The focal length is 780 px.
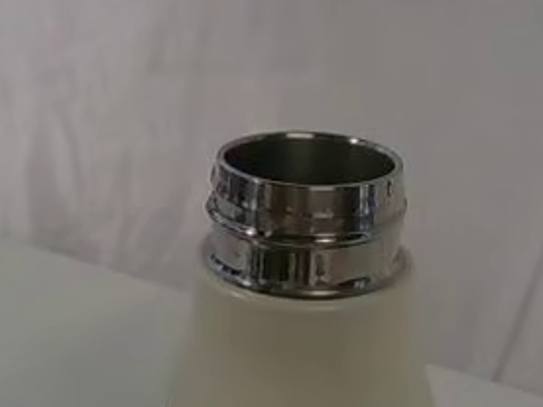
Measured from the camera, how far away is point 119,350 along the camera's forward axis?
19.38 inches

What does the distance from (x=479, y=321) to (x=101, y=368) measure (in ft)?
0.837

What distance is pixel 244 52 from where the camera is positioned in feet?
1.827

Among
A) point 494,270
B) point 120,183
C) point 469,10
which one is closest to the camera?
point 469,10

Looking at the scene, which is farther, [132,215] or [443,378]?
[132,215]

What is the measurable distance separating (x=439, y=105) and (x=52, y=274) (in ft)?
1.022

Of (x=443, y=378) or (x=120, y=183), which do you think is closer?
(x=443, y=378)

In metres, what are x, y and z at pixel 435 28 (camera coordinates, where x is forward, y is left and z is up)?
(0.489, -0.101, 0.108)

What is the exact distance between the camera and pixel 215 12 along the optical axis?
559 mm

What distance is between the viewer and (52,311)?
53.8 centimetres

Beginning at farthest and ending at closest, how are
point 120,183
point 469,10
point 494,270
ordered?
1. point 120,183
2. point 494,270
3. point 469,10

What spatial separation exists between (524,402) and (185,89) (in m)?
0.325

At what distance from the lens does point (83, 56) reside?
2.056ft

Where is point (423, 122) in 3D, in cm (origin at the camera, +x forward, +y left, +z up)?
(50.9, -9.8, 5.1)

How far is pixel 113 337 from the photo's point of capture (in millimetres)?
507

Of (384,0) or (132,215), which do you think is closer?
(384,0)

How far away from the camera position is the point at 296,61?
0.540 meters

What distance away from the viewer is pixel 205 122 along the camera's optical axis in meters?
0.591

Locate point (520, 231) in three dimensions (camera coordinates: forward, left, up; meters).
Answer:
(0.499, -0.158, -0.018)

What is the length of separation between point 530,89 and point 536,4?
0.049m

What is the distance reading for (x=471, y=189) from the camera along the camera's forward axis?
19.96 inches

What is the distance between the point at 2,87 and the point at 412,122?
36.8 centimetres

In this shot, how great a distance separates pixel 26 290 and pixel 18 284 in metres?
0.013
